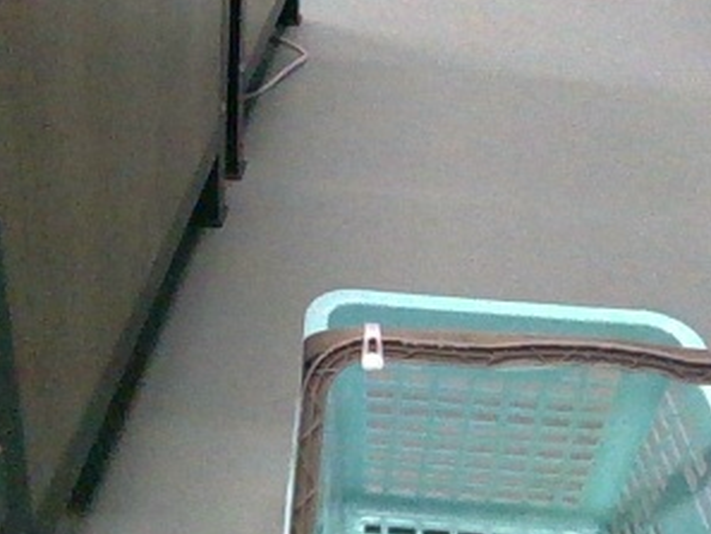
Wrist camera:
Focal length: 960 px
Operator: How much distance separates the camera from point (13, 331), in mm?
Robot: 483
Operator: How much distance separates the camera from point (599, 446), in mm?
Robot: 751
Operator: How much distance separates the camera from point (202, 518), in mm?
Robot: 781
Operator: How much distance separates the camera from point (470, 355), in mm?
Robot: 529
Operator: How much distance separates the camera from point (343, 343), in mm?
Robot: 524
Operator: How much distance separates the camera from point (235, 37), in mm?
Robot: 1103
